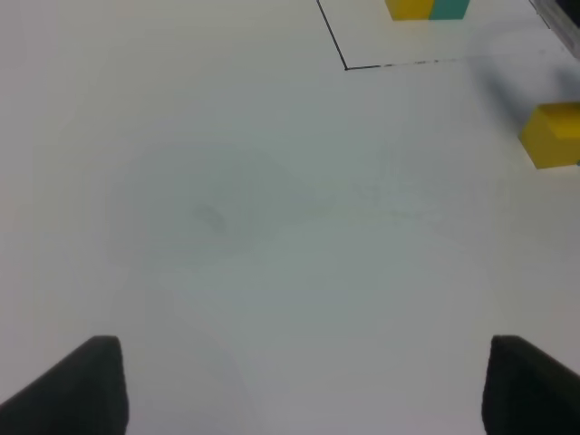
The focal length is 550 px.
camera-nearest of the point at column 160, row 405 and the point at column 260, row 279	point at column 160, row 405
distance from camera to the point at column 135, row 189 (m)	0.411
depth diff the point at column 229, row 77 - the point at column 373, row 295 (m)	0.111
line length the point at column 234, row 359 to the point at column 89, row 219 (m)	0.147
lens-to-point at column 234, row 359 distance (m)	0.345
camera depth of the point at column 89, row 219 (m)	0.392
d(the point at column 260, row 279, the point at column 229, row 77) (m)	0.205
